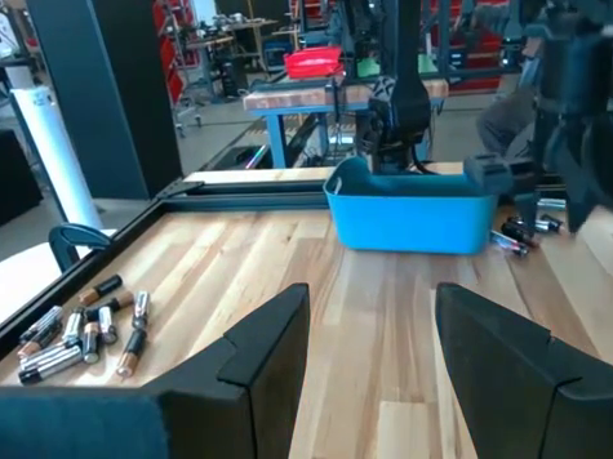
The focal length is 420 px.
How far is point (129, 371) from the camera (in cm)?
36.4
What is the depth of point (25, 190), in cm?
315.2
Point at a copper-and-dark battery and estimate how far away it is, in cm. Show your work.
Pixel: (127, 364)
Opposite edges: (122, 377), (141, 331)
Size in the image = sqrt((141 - 122)^2 + (377 - 331)^2) = 50 px
Actual size: about 4.7 cm
Distance = focal length * actual size / size in the image = 420 * 4.7 / 50 = 39.5 cm
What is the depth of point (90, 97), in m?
2.812
